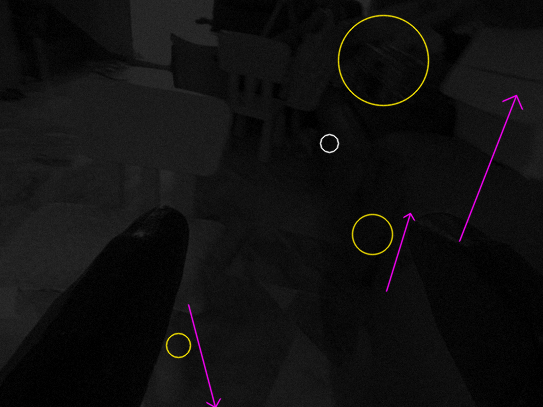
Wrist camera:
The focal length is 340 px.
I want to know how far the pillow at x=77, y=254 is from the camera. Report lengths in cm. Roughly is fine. Approximately 68 cm
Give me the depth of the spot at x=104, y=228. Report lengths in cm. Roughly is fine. Approximately 75 cm
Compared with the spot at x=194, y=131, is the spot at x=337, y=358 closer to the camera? No
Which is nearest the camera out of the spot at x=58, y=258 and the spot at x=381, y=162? The spot at x=58, y=258
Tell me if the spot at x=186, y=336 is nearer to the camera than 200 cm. Yes
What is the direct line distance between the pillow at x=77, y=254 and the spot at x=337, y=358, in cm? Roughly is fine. Approximately 73 cm
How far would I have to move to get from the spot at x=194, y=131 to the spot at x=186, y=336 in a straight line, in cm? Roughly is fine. Approximately 57 cm
